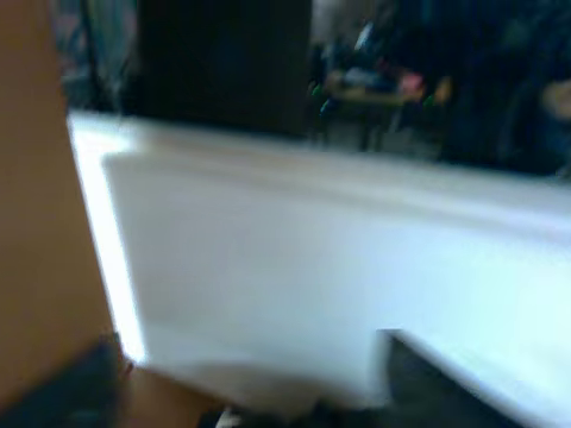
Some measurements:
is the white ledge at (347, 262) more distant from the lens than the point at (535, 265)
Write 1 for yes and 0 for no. 1
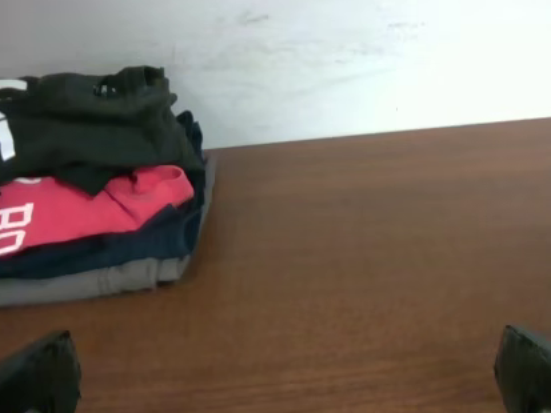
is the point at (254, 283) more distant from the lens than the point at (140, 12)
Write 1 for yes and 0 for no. 0
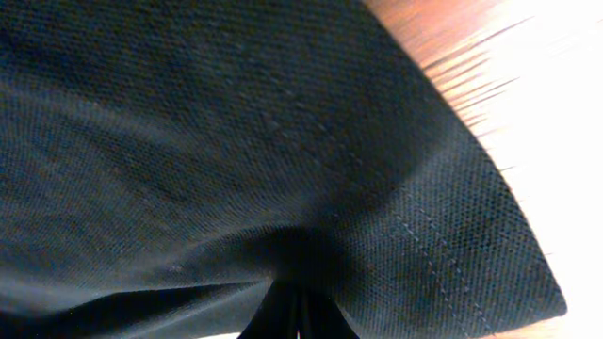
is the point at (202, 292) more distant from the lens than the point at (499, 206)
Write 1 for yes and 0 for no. 1
